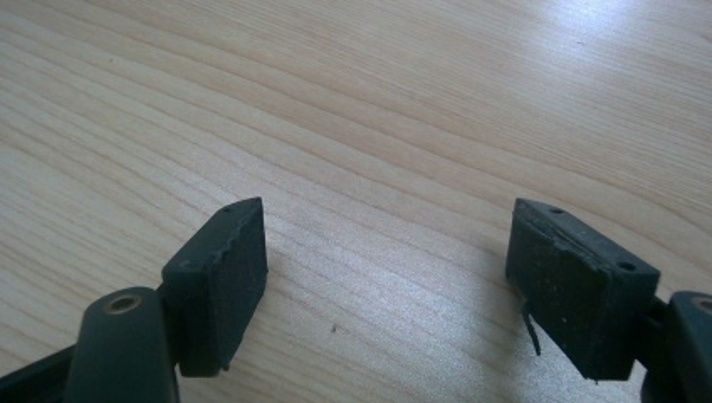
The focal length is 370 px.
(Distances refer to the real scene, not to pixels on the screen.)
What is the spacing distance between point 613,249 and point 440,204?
55mm

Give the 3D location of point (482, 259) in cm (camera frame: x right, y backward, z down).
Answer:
(3.9, -11.0, 1.7)

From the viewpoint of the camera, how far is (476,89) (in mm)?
143

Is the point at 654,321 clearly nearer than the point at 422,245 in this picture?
Yes

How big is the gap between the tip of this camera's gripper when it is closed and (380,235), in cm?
0.3

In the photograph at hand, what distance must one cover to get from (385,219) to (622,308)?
6.6 cm

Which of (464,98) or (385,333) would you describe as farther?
(464,98)

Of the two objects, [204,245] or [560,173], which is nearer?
[204,245]

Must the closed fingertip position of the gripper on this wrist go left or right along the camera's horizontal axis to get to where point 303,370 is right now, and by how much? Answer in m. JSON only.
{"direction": "left", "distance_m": 0.023}

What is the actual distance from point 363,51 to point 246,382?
0.425 ft

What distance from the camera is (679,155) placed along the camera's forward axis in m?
0.128

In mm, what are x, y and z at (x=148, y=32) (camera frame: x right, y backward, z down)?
(-91, -159, -75)

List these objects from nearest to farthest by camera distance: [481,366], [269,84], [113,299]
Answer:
1. [113,299]
2. [481,366]
3. [269,84]

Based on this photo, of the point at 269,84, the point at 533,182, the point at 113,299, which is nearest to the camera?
the point at 113,299

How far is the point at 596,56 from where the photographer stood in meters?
0.153

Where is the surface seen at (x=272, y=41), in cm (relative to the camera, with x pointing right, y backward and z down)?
(-3.5, -15.6, -7.0)

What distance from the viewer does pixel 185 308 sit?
0.208 ft

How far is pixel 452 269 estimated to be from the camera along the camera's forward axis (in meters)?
0.109

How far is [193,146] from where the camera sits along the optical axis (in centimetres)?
12.9

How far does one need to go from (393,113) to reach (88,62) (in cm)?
12.8

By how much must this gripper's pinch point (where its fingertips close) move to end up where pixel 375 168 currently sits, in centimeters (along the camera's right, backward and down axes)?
(-0.2, -1.3, -2.0)

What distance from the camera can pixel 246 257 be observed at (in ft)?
0.258

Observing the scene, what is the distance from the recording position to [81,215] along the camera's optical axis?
0.382ft

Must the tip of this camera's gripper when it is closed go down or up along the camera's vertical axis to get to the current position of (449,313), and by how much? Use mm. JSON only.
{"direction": "down", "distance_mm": 23}

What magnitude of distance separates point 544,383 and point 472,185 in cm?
6.1

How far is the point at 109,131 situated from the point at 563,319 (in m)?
0.153

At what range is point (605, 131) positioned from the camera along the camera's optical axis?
133 millimetres
